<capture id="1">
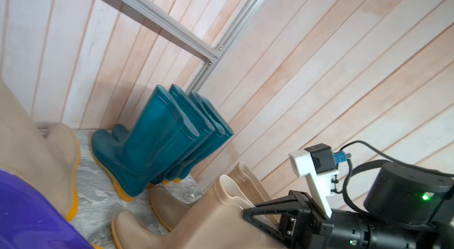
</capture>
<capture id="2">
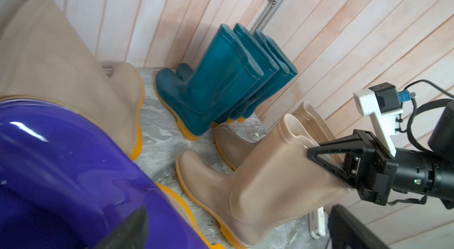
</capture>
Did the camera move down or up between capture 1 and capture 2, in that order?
Down.
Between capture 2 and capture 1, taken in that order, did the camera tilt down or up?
Up.
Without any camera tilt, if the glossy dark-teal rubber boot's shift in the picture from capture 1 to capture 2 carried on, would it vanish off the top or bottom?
Top.
